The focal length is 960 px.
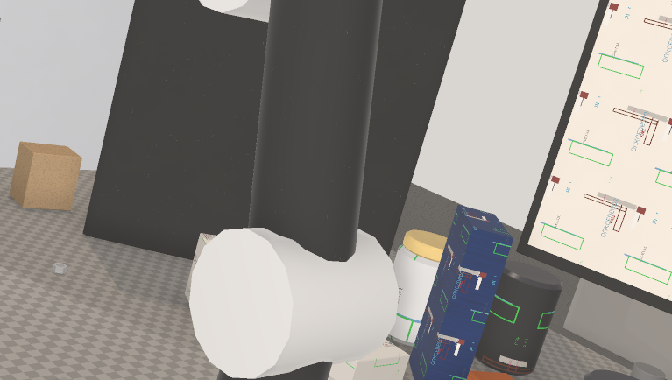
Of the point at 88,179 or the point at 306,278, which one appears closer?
the point at 306,278

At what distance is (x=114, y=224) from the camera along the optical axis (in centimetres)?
110.8

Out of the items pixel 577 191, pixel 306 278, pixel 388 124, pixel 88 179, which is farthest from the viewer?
pixel 88 179

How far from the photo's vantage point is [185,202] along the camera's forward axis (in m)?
1.109

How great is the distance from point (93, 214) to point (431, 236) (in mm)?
390

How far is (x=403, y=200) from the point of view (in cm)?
113.7

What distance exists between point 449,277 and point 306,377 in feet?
1.112

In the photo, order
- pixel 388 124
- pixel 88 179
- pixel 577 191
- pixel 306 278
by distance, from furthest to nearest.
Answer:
pixel 88 179
pixel 388 124
pixel 577 191
pixel 306 278

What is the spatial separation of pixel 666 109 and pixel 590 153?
0.080 meters

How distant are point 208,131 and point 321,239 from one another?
527 millimetres

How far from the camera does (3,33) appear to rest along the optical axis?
131.6 cm

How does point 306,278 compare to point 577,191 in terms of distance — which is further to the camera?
point 577,191

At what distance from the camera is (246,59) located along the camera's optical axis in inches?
42.33

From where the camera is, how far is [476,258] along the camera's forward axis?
88.9cm

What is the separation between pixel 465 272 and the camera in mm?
892

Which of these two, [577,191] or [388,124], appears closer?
[577,191]

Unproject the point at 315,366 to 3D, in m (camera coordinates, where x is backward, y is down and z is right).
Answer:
(-0.610, 0.113, -0.013)

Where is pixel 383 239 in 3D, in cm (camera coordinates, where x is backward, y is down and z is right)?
(-114.3, 5.9, 5.7)

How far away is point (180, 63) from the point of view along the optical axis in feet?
3.510

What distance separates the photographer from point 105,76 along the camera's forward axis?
1466 mm

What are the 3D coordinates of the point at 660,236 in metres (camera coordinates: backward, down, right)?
(-0.883, 0.043, 0.298)

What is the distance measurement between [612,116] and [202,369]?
0.445 metres

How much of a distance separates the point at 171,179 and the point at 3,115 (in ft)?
1.301
